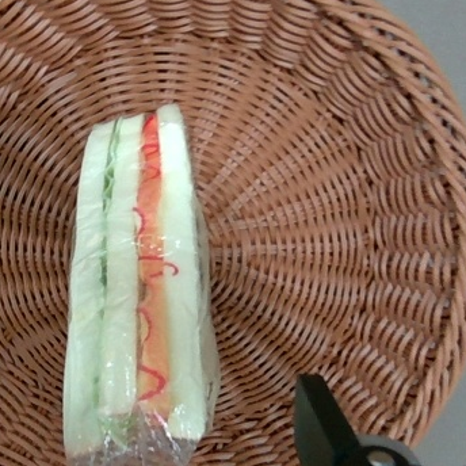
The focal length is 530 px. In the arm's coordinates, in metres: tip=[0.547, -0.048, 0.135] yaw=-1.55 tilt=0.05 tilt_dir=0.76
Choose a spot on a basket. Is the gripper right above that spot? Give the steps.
Basket: pixel (396, 152)
Spot straight below the gripper: (150, 359)
Error right in the picture ≈ 0.112 m
Error up in the picture ≈ 0.069 m
Picture right, in the arm's axes = (cos(yaw), sin(yaw)) = (cos(-1.55), sin(-1.55)) = (0.021, -1.000)
Picture up, in the arm's axes = (-sin(yaw), cos(yaw)) = (1.000, 0.021)
Move = error right × picture right + error up × picture up = 0.112 × (0.021, -1.000) + 0.069 × (1.000, 0.021) = (0.071, -0.111) m
New position = tip + move = (0.547, -0.048) + (0.071, -0.111) = (0.618, -0.159) m
Length of the move = √(0.071² + (-0.111)²) = 0.132 m
Lined up (within 0.02 m)? 0.132 ≥ 0.02, so no
